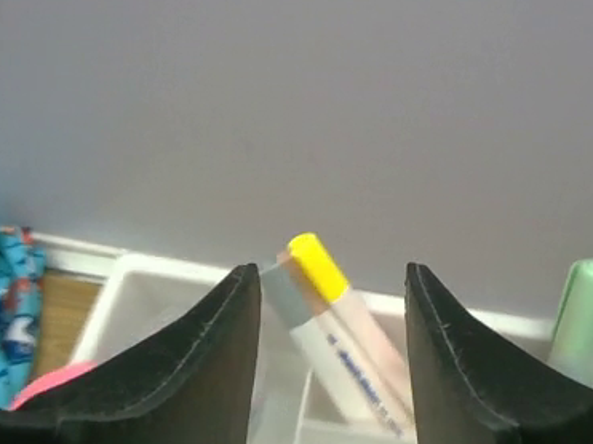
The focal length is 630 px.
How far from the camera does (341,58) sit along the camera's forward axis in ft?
1.244

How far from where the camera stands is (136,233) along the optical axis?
599mm

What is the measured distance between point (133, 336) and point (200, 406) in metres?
0.220

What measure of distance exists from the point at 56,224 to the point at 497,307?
0.420 metres

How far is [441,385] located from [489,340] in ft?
0.059

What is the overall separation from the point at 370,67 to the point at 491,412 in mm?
337

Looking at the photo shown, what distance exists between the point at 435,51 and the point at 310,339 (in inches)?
7.66

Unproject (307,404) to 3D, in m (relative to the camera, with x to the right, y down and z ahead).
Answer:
(0.005, 0.076, 0.266)

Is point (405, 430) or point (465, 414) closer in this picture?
point (465, 414)

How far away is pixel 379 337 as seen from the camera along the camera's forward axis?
0.282 meters

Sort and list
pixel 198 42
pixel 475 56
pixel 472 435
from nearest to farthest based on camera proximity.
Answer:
pixel 472 435 → pixel 475 56 → pixel 198 42

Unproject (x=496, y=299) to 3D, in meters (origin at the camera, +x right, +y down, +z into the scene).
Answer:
(0.183, 0.071, 0.562)

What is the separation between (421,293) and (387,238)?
0.403m

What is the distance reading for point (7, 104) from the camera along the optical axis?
0.486 metres

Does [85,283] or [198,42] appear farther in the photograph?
[85,283]

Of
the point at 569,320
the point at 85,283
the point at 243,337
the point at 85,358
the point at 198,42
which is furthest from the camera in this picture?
the point at 85,283

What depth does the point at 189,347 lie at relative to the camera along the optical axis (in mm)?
98

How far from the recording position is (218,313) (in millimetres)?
114

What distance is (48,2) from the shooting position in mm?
396

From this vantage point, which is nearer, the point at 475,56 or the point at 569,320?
the point at 569,320

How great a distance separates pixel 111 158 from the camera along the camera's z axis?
1.681ft

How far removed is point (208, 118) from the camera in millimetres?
450

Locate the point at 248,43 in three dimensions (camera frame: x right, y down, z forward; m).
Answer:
(-0.029, -0.110, 0.387)
